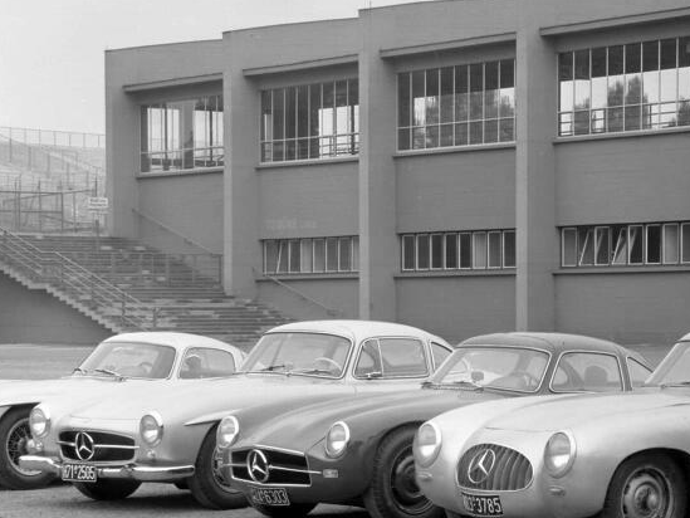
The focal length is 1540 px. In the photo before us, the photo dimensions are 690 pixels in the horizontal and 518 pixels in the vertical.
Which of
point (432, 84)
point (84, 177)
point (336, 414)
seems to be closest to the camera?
point (336, 414)

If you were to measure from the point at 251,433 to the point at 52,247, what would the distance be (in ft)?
133

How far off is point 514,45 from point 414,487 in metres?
34.5

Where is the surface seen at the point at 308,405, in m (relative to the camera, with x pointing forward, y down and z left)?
(11.41, 1.08, 0.27)

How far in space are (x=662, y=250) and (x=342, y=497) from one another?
3193cm

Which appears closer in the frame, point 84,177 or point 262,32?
point 262,32

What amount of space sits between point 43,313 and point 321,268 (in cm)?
882

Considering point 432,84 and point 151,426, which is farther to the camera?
point 432,84

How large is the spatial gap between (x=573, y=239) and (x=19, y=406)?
103ft

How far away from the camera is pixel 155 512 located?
11.9 m

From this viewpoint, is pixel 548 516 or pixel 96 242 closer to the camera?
pixel 548 516

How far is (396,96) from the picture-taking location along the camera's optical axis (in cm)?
4735

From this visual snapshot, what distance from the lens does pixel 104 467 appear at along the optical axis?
1184 centimetres

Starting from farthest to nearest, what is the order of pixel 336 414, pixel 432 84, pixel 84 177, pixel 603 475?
pixel 84 177 > pixel 432 84 > pixel 336 414 > pixel 603 475

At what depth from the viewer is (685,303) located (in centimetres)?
4043

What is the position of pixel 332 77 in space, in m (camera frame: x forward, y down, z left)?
(49.23, -5.77, 0.39)

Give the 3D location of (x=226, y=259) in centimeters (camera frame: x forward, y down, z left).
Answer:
(5098, 2, 387)

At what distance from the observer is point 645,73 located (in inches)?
1635

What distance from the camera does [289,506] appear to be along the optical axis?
11.0 metres

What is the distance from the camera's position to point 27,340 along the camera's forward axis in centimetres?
4748

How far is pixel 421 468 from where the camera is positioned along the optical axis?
9.86 meters

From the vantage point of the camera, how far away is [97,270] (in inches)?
1942

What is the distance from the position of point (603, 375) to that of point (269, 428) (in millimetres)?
2481
